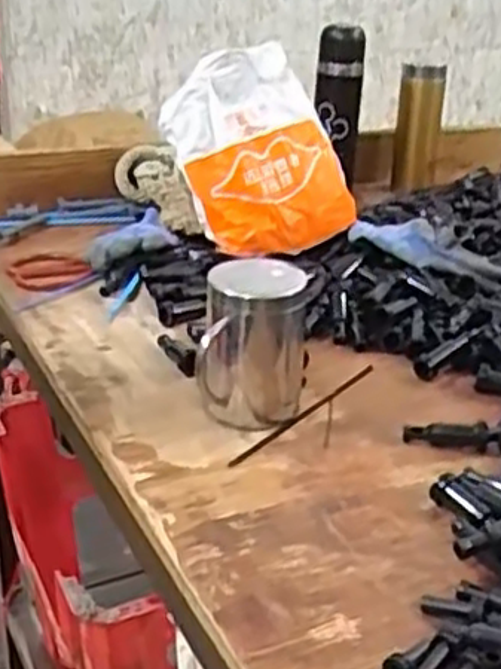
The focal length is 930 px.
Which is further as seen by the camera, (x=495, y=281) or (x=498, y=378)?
(x=495, y=281)

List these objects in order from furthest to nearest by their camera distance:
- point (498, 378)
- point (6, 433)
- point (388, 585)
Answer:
point (6, 433)
point (498, 378)
point (388, 585)

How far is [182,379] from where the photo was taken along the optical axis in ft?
2.67

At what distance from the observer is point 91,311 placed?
93.4cm

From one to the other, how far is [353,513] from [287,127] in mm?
529

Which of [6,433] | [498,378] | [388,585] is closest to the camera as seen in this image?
[388,585]

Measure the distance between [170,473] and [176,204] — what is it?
1.604 ft

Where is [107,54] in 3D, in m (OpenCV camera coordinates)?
(-0.412, -0.809, 2.684)

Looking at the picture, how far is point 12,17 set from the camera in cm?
238.5

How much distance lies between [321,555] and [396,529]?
62 millimetres

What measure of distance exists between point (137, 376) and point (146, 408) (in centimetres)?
6.0

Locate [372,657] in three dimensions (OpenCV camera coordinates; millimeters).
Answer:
(69, 184, 525)

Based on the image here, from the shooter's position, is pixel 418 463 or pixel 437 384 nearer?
pixel 418 463

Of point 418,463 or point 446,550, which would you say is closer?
point 446,550

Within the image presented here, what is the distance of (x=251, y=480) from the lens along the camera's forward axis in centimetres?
68.2

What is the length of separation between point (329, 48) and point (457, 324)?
19.42 inches

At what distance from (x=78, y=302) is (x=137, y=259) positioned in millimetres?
88

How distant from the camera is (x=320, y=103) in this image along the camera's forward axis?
1.23m

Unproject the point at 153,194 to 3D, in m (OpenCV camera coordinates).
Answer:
(-0.119, -0.173, 1.145)

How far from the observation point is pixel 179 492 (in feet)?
2.17

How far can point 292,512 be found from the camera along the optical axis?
2.133 feet

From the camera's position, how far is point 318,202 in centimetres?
104.5

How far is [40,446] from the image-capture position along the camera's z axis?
114.7 cm
